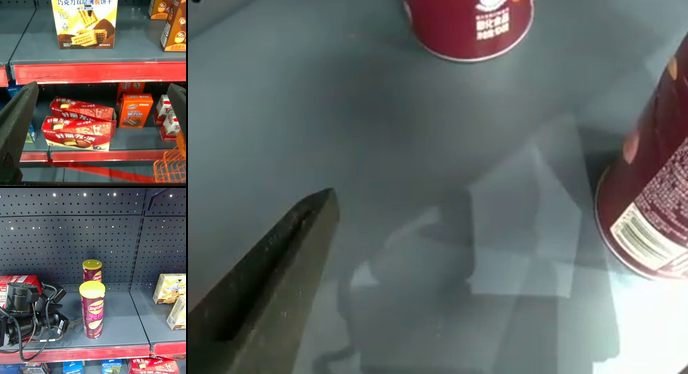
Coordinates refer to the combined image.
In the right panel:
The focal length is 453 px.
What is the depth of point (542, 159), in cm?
21.9
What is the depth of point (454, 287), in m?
0.203
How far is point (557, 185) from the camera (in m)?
0.214
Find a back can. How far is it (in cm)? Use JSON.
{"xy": [471, 14], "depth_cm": 21.0}
